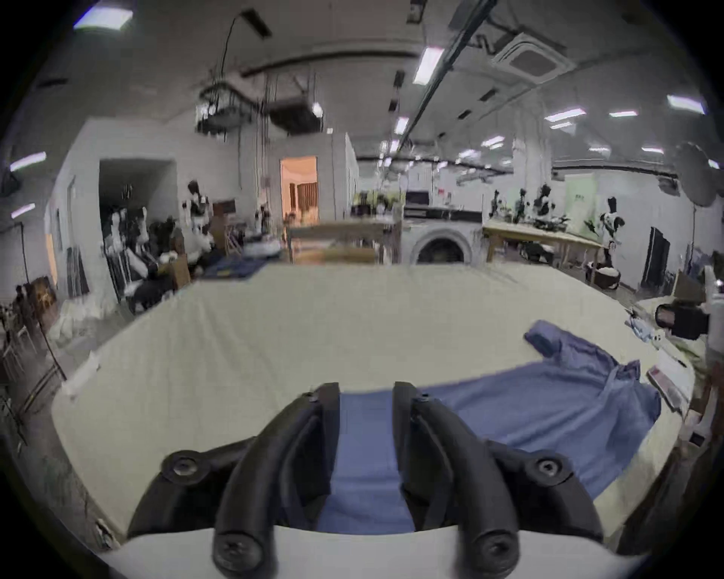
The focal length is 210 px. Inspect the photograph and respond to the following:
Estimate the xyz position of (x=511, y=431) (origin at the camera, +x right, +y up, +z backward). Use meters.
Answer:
(0.207, -0.195, -0.207)

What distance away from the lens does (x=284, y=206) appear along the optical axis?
20.227 feet

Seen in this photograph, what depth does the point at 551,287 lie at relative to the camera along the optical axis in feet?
2.255

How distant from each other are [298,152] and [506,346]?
22.207 ft

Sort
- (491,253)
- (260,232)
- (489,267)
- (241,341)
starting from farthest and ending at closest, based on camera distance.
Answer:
(260,232), (491,253), (489,267), (241,341)

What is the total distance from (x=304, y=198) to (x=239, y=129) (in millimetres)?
2978

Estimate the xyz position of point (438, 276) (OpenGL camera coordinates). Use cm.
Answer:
(31.3, 5.8, -84.8)

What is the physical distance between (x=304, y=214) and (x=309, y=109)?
3.185 m

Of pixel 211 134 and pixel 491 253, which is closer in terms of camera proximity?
pixel 491 253

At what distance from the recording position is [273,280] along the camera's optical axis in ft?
2.701

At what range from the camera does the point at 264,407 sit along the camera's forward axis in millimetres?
275

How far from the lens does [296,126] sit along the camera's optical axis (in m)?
4.391

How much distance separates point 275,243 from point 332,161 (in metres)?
3.407

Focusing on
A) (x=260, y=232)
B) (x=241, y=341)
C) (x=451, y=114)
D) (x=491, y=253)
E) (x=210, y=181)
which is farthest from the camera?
(x=451, y=114)

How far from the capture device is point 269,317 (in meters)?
0.535

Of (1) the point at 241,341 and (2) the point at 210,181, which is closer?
(1) the point at 241,341

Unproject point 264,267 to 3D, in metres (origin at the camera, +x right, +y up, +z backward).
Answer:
(-0.500, 0.118, -1.023)

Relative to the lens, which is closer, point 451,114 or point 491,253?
point 491,253

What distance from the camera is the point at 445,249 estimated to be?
4.651 feet

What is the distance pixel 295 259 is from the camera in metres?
1.762

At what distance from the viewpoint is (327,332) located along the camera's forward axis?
479 mm

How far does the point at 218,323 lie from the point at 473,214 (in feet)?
5.018

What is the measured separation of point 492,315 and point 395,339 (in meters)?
0.300
